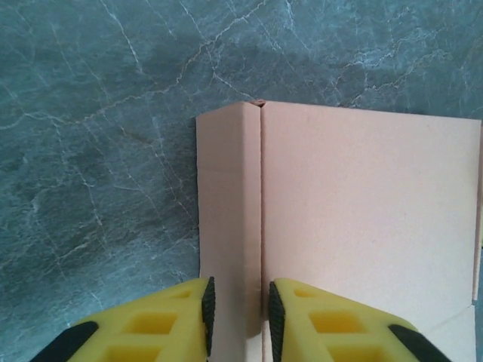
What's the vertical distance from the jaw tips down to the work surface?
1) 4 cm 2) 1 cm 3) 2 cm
1) 4 cm
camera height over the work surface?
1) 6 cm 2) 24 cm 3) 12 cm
3) 12 cm
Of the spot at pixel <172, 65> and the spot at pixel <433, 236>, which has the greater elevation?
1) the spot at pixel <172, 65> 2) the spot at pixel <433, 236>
2) the spot at pixel <433, 236>
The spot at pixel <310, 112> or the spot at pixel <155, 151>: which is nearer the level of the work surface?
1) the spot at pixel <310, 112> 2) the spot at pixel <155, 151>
2) the spot at pixel <155, 151>
